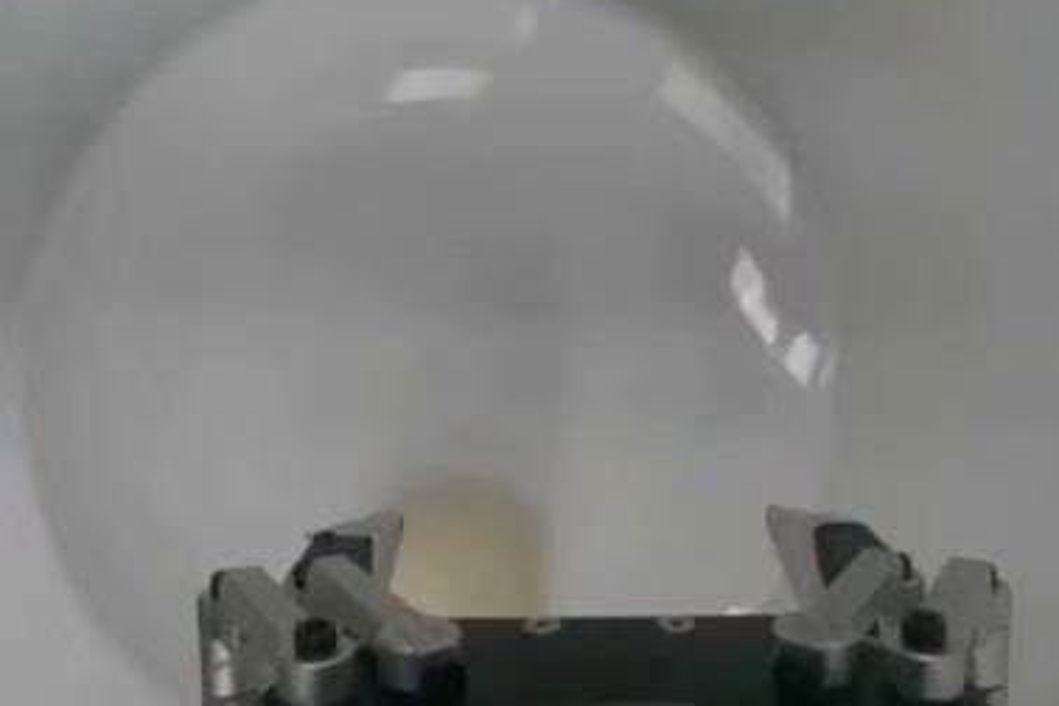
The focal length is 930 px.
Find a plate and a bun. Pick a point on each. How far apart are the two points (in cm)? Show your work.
Plate: pixel (205, 351), depth ≈ 34.0 cm
Bun: pixel (460, 547), depth ≈ 36.8 cm
Offset in the image plane ≈ 12.0 cm
Depth offset = 36.8 - 34.0 = 2.8 cm
Straight-line distance = sqrt(offset in the image plane^2 + depth offset^2) = sqrt(12.0^2 + 2.8^2) = 12.3 cm
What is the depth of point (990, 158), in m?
0.43
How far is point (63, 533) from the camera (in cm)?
33.1
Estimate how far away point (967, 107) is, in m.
0.42
